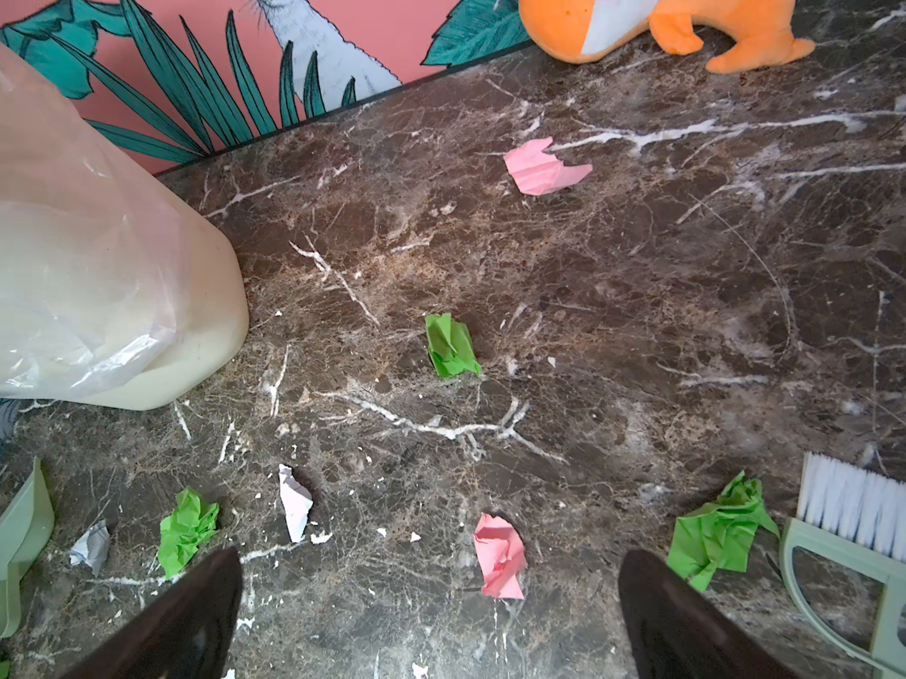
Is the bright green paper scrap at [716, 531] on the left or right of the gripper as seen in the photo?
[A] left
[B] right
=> B
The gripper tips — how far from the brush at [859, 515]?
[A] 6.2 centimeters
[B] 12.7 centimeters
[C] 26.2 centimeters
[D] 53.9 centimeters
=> C
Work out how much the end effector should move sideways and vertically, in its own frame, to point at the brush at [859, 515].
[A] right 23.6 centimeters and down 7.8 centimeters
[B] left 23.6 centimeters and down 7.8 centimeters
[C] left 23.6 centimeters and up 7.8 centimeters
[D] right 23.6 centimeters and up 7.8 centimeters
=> A
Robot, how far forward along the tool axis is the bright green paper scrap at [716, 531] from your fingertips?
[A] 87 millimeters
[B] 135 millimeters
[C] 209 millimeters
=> A
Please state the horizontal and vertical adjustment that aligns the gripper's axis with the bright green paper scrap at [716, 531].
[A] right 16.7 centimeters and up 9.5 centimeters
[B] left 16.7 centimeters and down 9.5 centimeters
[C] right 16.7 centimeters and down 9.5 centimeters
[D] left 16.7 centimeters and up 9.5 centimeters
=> C
